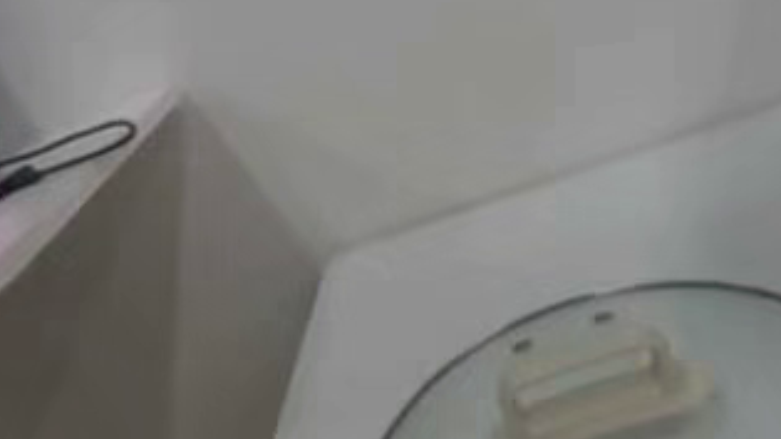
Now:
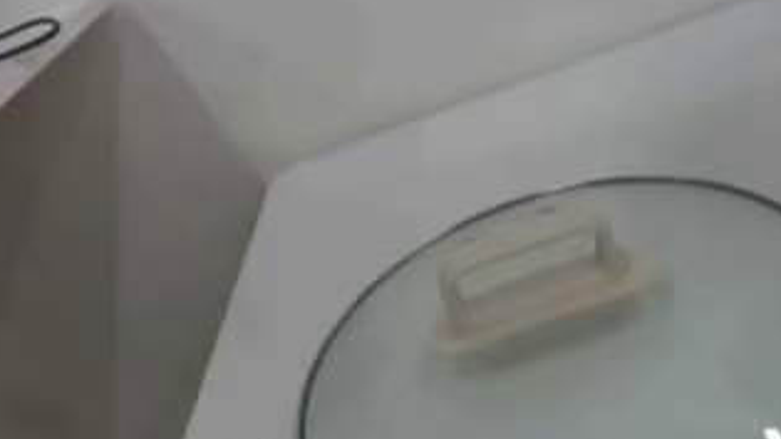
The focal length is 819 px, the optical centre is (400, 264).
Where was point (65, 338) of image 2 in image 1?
[121, 412]
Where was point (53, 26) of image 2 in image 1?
[129, 128]
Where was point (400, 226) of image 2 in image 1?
[454, 321]
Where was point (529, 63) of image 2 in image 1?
[578, 157]
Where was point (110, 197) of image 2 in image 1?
[170, 278]
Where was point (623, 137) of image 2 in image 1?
[674, 238]
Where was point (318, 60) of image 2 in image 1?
[374, 153]
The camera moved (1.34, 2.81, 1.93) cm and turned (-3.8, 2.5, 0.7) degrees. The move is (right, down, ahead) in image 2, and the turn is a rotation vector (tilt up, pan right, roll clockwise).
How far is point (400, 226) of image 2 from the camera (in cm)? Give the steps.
Match in image 1: (454, 321)
Lens distortion: small
With the camera's turn undone = (454, 321) rotated by (3.8, -2.5, -0.7) degrees = (418, 266)
Parallax in y = 266 - 226 = 40 px
Pixels from centre = 266 - 264 = 2 px
Depth = (focal length · move down - pixels from centre · move ahead) / parallax = (819 · 2.81 - 2 · 1.93) / 40 = (2301.39 - 3.86) / 40 = 2297.53 / 40 = 57.4 cm
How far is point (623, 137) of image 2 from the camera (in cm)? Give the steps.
Match in image 1: (674, 238)
Lens distortion: small
With the camera's turn undone = (674, 238) rotated by (3.8, -2.5, -0.7) degrees = (635, 181)
Parallax in y = 181 - 137 = 44 px
Pixels from centre = 181 - 264 = -83 px
Depth = (focal length · move down - pixels from centre · move ahead) / parallax = (819 · 2.81 - (-83) · 1.93) / 44 = (2301.39 - (-160.19)) / 44 = 2461.58 / 44 = 55.9 cm
